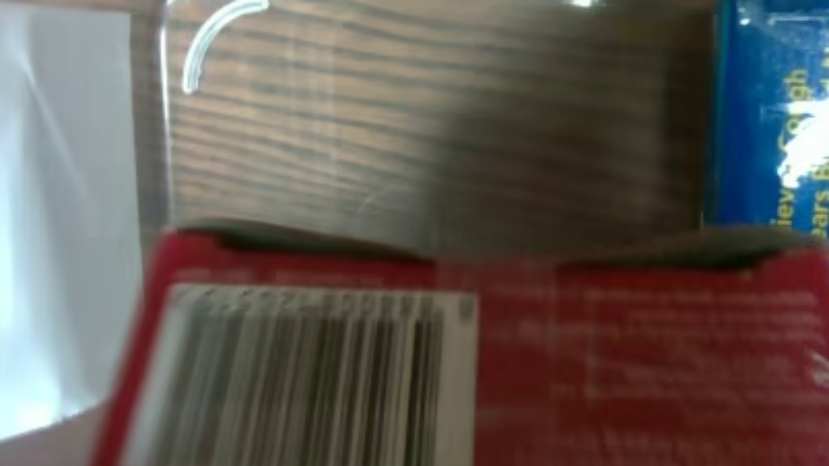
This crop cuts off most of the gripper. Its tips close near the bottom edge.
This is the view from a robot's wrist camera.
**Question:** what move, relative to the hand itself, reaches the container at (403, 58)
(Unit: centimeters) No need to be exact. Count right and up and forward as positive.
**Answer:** -2, 4, 8

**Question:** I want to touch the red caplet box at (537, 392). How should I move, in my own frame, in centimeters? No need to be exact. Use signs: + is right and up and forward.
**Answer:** 1, 3, -2

